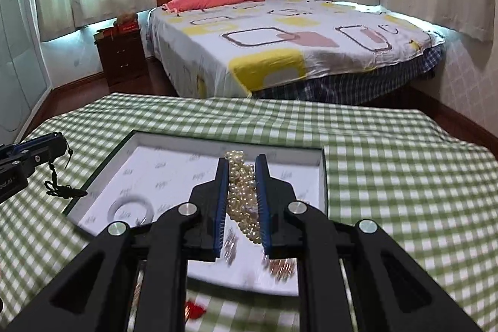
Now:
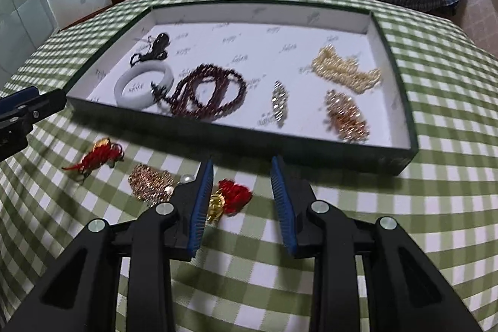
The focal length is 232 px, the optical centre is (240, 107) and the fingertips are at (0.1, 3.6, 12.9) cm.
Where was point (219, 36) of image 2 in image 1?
[190, 171]
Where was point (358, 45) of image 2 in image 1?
[310, 179]
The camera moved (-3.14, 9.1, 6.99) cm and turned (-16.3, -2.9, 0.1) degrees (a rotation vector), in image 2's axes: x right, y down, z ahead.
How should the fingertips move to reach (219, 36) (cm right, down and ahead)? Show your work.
Same point in image 1: (190, 171)
Lens distortion: too large to triangulate
Depth ≈ 28.9 cm
Right of the camera ≈ -2.7 cm
Down from the camera ≈ -9.2 cm
From the fingertips = (right, down, depth) - fingertips = (-2.7, -9.2, 28.9) - (0.1, 3.6, 12.9) = (-2.8, -12.8, 16.0) cm
Between the fingers? no
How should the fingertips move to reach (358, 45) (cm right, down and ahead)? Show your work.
Same point in image 1: (310, 179)
Lens distortion: too large to triangulate
Depth ≈ 24.8 cm
Right of the camera ≈ 14.4 cm
Down from the camera ≈ -7.6 cm
From the fingertips = (right, down, depth) - fingertips = (14.4, -7.6, 24.8) - (0.1, 3.6, 12.9) = (14.3, -11.2, 11.9) cm
Between the fingers? no
